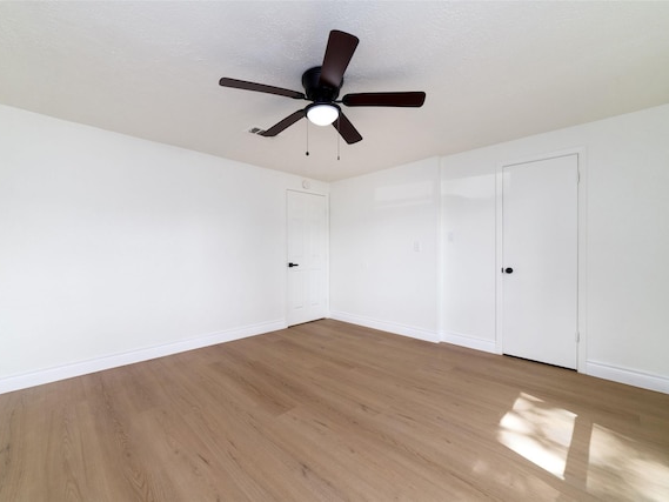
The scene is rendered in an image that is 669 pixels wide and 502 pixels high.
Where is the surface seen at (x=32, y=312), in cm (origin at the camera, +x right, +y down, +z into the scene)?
(-277, 56, 245)

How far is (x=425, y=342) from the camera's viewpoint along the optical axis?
3.82 m

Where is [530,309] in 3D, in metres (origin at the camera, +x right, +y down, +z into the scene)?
(2.14, 0.65, 3.24)

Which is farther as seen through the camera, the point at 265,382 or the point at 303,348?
the point at 303,348

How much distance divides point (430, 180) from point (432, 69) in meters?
2.03

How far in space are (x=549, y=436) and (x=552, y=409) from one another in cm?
41

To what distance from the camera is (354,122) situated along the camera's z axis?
8.96ft

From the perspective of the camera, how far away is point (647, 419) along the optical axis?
2.15 m

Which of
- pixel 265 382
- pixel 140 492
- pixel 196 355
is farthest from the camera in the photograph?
pixel 196 355

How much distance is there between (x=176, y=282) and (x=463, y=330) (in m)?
3.64

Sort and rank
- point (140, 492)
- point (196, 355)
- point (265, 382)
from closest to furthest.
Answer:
point (140, 492) < point (265, 382) < point (196, 355)

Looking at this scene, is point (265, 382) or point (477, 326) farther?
point (477, 326)

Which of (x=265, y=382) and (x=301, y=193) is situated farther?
(x=301, y=193)

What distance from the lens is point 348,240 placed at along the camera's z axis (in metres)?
4.93

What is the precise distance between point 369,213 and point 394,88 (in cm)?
252

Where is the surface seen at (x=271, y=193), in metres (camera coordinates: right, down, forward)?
(-0.99, -0.88, 4.30)

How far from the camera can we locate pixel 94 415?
2.04m

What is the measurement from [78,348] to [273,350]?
196 centimetres

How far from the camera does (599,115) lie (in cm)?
274

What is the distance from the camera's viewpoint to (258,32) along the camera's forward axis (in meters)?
1.59

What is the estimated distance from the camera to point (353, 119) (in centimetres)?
265

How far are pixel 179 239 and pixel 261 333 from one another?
1764mm

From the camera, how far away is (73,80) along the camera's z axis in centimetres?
199
